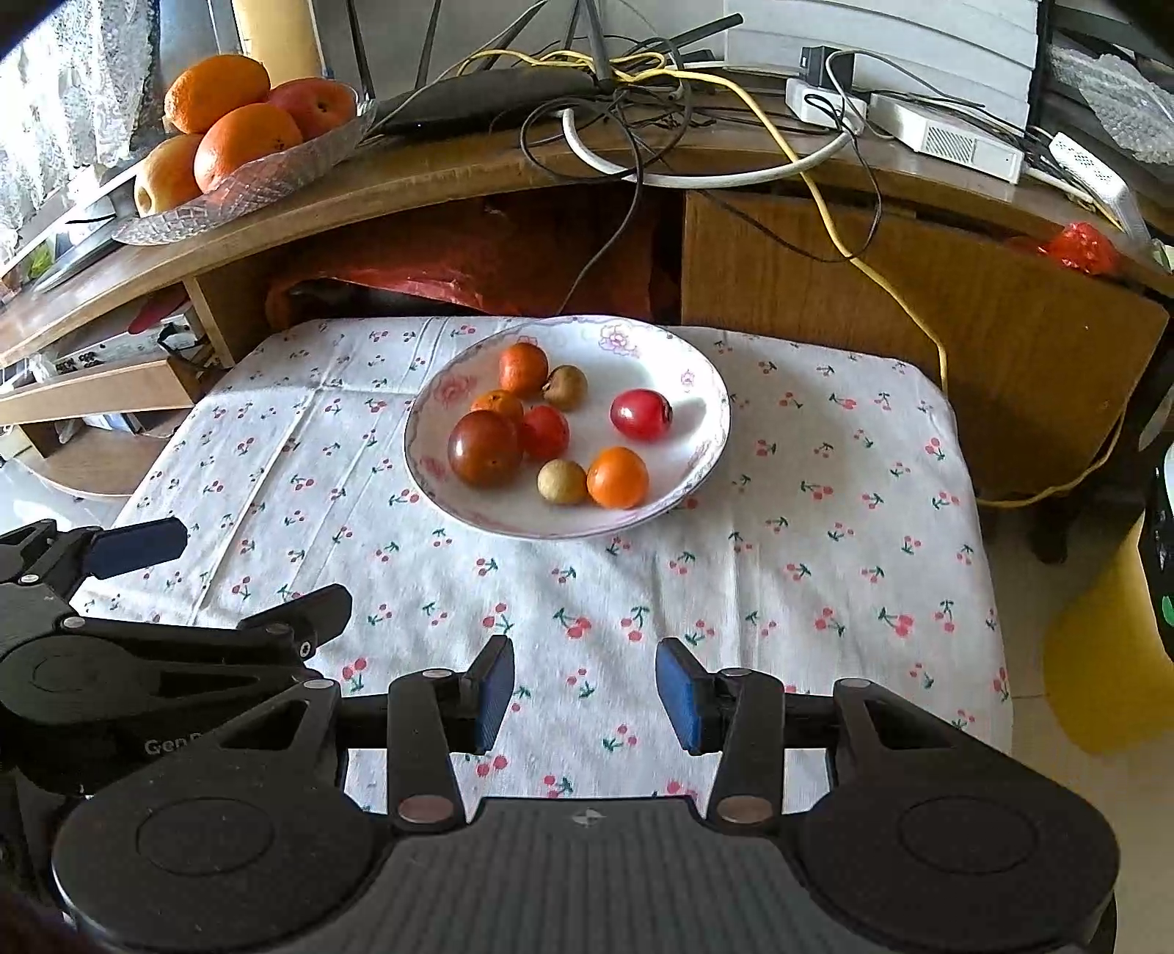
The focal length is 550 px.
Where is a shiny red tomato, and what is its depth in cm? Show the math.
Position in the image: (642, 414)
Edges: (610, 406), (672, 424)
Size in the image = sqrt((672 - 610)^2 + (424 - 406)^2) = 65 px
Real size: about 3.6 cm
Distance = focal length * real size / size in the image = 550 * 3.6 / 65 = 30.5 cm
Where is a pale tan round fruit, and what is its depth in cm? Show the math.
Position in the image: (563, 481)
Edges: (536, 482), (585, 482)
Size in the image = 585 - 536 = 49 px
Real size: about 2.5 cm
Distance = focal length * real size / size in the image = 550 * 2.5 / 49 = 28.1 cm
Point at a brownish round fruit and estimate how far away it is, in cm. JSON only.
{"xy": [565, 386], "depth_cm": 31.8}
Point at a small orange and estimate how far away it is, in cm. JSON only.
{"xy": [497, 402], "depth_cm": 30.5}
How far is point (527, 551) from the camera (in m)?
0.28
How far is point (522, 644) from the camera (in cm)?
24.6
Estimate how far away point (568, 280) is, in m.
0.44
